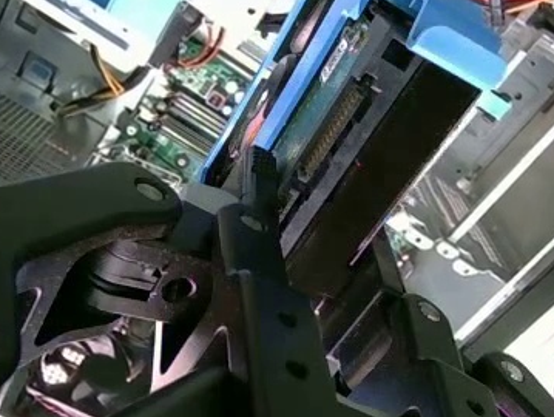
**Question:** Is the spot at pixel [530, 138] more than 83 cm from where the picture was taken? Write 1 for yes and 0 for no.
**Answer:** 0

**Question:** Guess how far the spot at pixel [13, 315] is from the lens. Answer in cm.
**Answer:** ~7.2 cm.

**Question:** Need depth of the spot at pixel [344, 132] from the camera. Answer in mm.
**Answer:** ~138 mm.

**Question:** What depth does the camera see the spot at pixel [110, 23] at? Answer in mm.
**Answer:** ~279 mm.

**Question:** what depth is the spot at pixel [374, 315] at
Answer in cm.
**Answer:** ~13.4 cm.

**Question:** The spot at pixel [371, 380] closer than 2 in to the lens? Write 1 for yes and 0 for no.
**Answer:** 0

